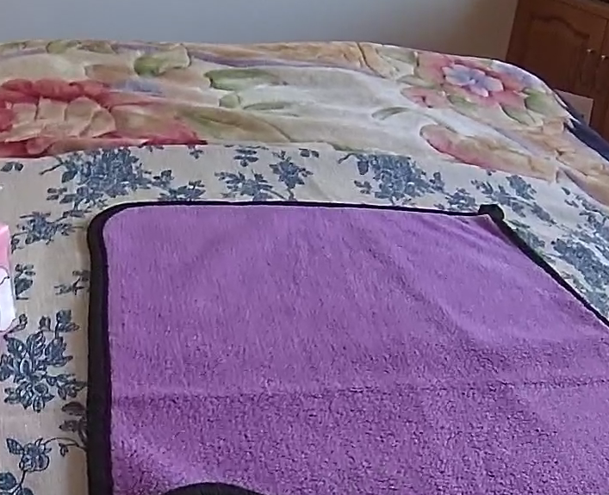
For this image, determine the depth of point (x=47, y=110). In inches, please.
That's 23.9 in.
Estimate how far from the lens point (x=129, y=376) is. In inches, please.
I'd estimate 9.3 in.
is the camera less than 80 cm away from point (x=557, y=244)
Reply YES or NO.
YES
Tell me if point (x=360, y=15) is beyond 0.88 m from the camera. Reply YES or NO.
YES
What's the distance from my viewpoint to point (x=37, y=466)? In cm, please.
Around 19.2 cm.
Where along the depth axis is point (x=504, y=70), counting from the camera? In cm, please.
Point (x=504, y=70) sits about 100.9 cm away.
